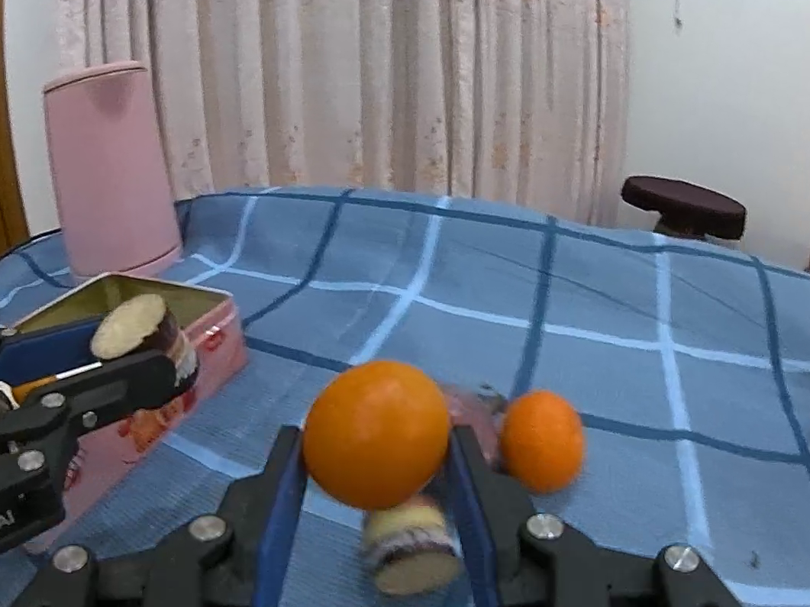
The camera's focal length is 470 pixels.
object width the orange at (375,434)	4 cm
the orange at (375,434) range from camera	10 cm
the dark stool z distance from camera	156 cm
